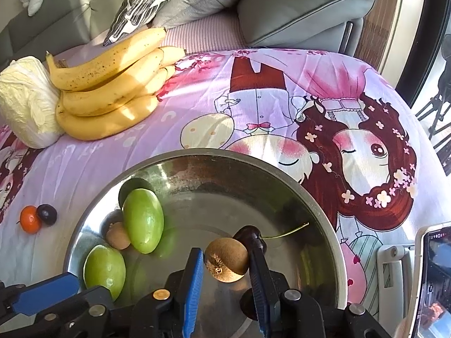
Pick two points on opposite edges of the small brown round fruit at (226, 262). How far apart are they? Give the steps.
Real size ≈ 2.6 cm
Edges: (226, 237), (226, 282)
Size in pixels = 282 - 237 = 45 px
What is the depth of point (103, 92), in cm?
22.6
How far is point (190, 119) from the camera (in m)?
0.251
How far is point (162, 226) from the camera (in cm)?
17.9
